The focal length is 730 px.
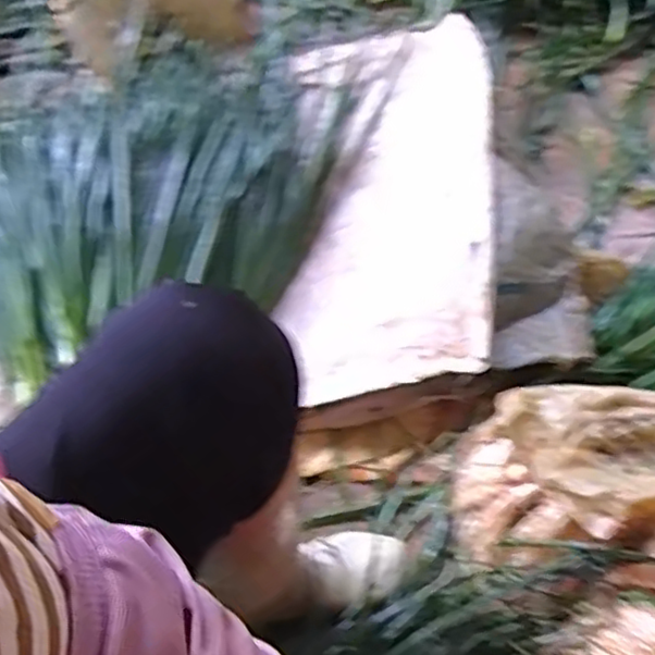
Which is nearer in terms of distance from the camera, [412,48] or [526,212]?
[526,212]

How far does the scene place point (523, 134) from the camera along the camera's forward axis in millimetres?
1153

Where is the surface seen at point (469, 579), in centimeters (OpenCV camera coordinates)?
(14.6, 25.8, 71.2)

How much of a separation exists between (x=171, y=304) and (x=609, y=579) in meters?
0.51

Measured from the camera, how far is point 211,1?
121.9 cm

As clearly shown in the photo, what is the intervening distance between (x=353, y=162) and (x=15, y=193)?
0.42m

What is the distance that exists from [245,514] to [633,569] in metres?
0.41

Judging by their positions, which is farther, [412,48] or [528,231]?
[412,48]

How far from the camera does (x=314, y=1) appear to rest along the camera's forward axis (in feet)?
4.48

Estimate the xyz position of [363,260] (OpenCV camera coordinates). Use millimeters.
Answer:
(51, -80, 978)

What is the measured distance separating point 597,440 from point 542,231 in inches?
12.32

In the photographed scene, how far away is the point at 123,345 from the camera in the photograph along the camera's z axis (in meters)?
0.40

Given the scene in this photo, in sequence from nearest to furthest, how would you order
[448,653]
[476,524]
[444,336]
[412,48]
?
[448,653] → [476,524] → [444,336] → [412,48]

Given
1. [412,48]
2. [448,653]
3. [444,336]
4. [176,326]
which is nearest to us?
[176,326]

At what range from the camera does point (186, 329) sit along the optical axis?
15.85 inches

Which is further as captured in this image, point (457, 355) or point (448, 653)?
point (457, 355)

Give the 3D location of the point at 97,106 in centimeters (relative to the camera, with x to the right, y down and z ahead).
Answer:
(-29.1, -27.4, 107.2)

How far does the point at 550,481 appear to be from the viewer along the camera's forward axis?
2.164ft

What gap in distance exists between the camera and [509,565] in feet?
2.27

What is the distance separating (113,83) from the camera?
3.545 ft

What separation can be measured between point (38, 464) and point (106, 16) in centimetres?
85.8

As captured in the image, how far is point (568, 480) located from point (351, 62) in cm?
68.3

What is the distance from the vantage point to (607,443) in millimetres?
669
